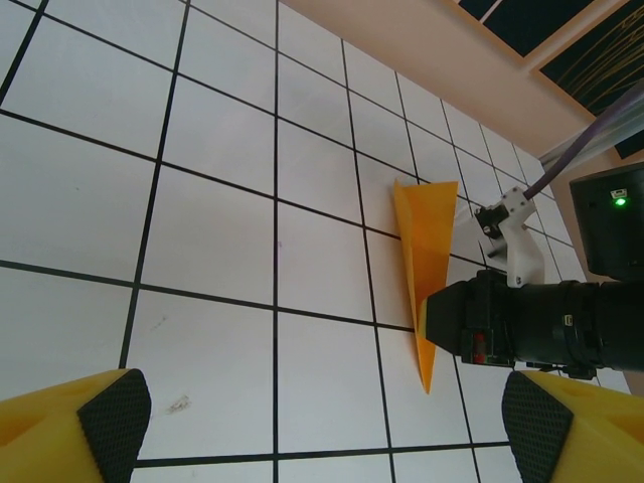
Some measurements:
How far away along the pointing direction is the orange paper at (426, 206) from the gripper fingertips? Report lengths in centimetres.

32.5

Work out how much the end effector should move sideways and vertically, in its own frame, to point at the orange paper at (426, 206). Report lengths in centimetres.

right: 10.8, then down: 7.9

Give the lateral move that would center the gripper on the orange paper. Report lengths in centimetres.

right: 10.8

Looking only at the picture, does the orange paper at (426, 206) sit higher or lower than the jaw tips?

higher

